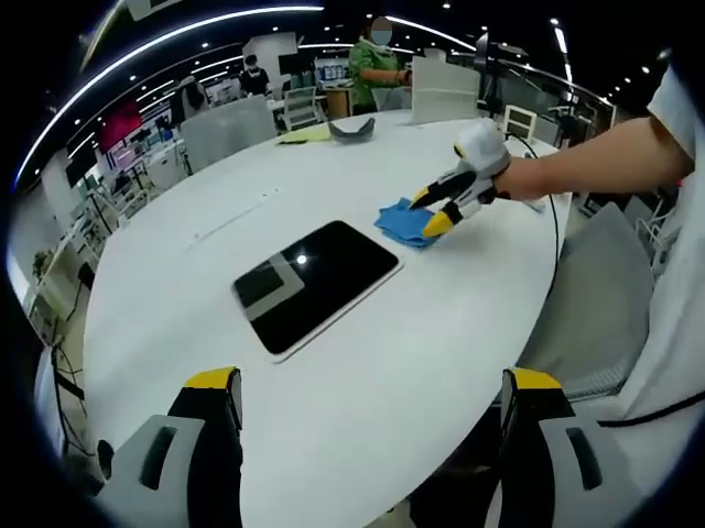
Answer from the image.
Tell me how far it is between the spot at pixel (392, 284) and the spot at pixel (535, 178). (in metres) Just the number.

0.27

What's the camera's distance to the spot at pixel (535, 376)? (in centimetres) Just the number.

8

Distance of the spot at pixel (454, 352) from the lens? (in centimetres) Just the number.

26

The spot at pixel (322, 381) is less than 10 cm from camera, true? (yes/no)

no

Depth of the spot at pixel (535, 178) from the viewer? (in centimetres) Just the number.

26

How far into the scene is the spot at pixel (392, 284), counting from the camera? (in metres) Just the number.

0.33

